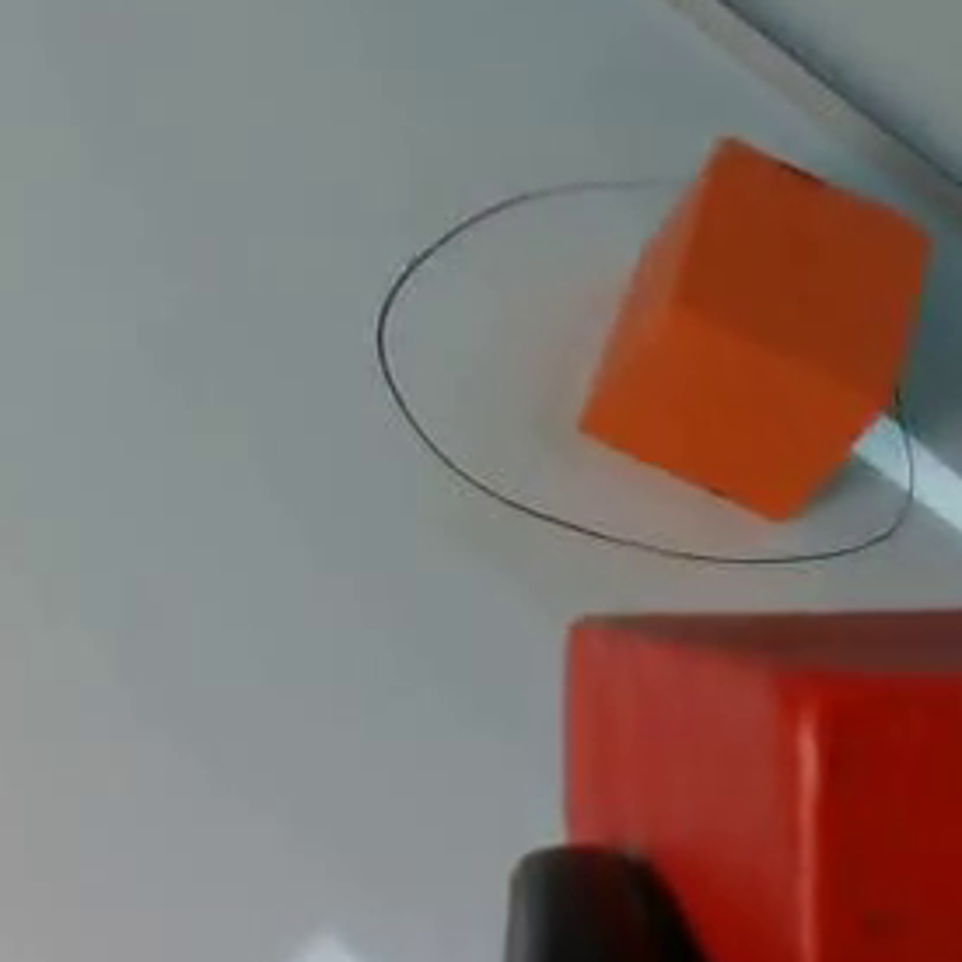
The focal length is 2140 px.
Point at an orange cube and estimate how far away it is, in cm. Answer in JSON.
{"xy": [760, 341], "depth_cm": 42.8}
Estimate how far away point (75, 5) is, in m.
0.518
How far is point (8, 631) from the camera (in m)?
0.425
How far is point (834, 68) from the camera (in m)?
0.564
